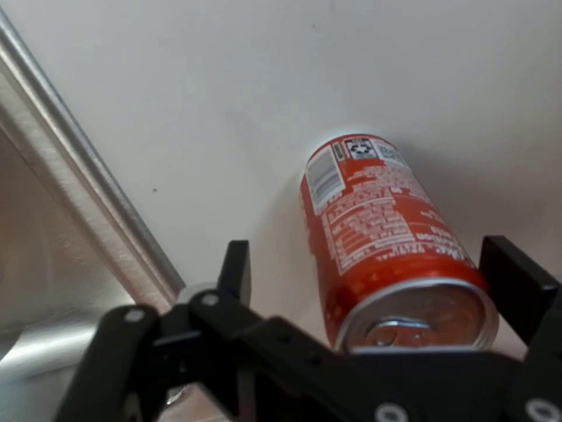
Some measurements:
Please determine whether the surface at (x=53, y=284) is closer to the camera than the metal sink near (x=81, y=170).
no
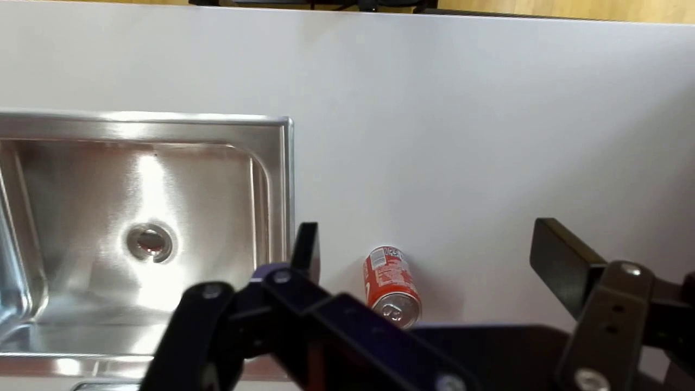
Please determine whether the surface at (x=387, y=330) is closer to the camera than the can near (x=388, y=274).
yes
